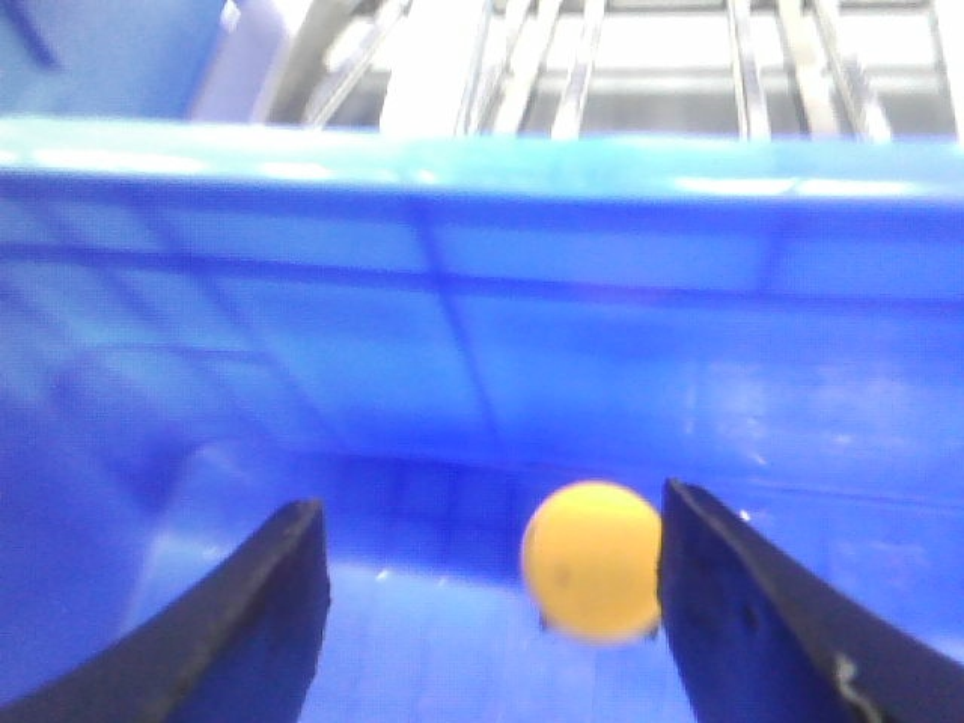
Side offset from my fingertips to the yellow button at pixel 591,543 (inches)? Number only. Positive means right. -> 1.0
would 3 inches of forward travel leave the gripper short of the yellow button at pixel 591,543
Answer yes or no. -> no
